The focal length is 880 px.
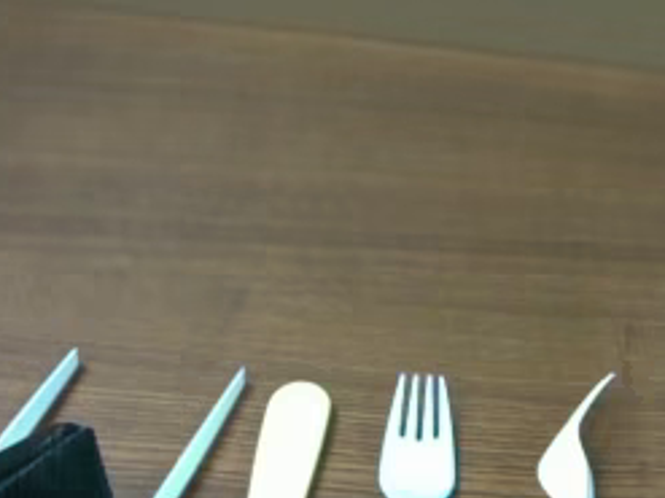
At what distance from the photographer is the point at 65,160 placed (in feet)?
1.57

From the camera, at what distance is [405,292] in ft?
1.29

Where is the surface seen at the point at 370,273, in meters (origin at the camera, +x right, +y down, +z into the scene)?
(0.019, 0.011, 0.405)

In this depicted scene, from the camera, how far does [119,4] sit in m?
0.64

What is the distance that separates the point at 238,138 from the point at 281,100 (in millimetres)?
51

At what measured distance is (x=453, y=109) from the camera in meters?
0.53

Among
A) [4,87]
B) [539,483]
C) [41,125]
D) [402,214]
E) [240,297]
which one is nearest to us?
[539,483]

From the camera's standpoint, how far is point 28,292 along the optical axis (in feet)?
1.29

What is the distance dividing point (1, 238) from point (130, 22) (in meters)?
0.24

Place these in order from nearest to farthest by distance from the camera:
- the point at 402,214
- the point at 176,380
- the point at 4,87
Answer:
the point at 176,380
the point at 402,214
the point at 4,87

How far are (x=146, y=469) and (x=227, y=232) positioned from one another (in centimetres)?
13.8

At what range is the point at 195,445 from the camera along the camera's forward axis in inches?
12.78

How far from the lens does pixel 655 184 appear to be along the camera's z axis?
1.535ft

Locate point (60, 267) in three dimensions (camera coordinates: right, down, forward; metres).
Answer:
(-0.112, 0.007, 0.407)

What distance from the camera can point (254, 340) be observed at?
1.213 feet

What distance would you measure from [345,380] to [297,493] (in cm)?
5.6

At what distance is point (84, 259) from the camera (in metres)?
0.41

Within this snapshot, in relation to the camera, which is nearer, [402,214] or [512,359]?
[512,359]

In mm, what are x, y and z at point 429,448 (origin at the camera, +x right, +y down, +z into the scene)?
(36, 70, 319)

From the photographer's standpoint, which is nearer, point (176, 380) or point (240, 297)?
point (176, 380)

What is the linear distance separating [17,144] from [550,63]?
0.34 meters

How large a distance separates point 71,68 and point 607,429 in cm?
39.4

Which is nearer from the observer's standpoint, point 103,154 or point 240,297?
point 240,297
